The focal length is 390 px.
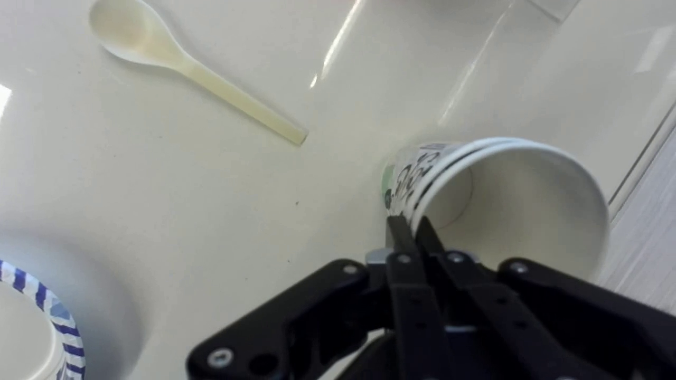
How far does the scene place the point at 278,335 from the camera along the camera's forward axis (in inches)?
3.61

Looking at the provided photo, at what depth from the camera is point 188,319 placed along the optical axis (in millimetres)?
292

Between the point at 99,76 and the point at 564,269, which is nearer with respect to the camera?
the point at 564,269

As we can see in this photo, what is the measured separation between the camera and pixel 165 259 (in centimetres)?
28.0

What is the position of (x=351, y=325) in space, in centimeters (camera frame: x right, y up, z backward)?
(0.4, -4.3, -12.3)

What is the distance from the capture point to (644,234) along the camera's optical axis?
0.975 feet

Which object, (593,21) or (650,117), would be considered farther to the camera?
(650,117)

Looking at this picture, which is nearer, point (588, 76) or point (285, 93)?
point (285, 93)

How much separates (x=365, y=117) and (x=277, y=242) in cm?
11.4

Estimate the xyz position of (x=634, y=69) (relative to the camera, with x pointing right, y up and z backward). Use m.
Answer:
(0.231, 0.097, -0.305)

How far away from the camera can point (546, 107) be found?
0.300 meters

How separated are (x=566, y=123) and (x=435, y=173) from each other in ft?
0.671

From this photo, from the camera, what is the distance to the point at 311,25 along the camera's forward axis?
261mm

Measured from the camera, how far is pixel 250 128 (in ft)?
0.882

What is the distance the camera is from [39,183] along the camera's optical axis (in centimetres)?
25.5

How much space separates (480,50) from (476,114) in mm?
46

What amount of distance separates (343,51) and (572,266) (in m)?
0.192

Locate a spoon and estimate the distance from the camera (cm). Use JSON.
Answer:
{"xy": [226, 93], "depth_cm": 25.7}
